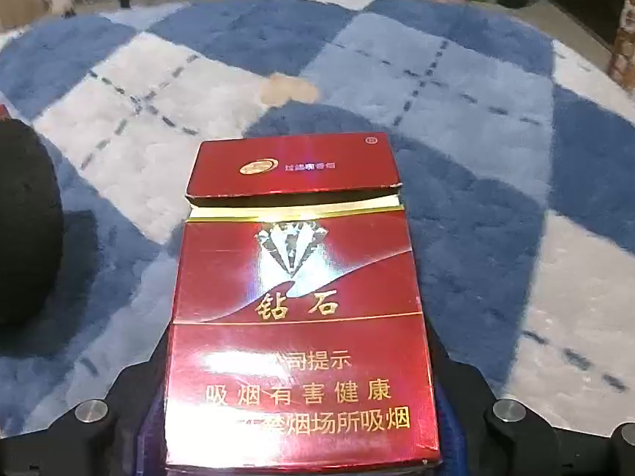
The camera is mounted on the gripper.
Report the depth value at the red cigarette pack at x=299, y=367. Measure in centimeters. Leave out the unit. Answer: 8.8
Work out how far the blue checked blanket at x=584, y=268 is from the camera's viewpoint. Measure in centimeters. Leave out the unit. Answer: 14.2
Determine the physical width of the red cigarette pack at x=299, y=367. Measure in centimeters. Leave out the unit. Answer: 5.5
